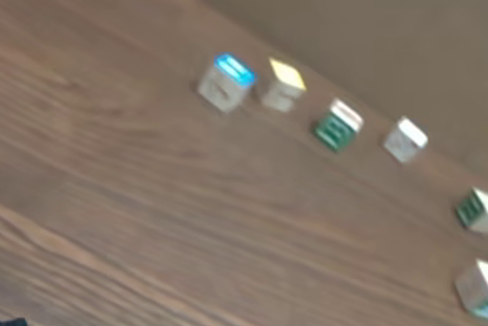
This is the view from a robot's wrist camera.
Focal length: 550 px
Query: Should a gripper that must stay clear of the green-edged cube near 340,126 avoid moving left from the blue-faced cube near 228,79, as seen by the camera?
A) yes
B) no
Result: B)
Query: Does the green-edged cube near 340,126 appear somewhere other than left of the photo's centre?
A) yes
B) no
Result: A)
